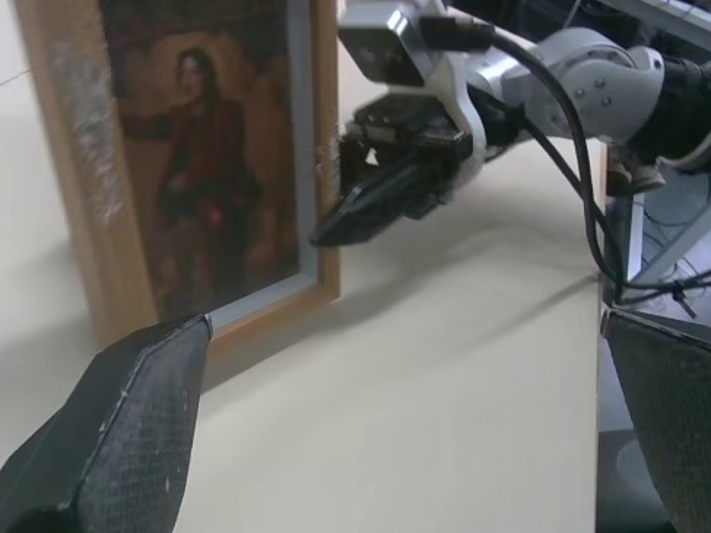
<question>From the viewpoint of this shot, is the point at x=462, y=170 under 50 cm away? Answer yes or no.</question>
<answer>yes</answer>
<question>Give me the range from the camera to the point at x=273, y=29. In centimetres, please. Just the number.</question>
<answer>22.0</answer>
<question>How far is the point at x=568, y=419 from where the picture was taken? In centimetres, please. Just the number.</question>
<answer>28.2</answer>
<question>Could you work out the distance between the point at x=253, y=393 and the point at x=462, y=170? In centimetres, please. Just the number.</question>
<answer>15.1</answer>
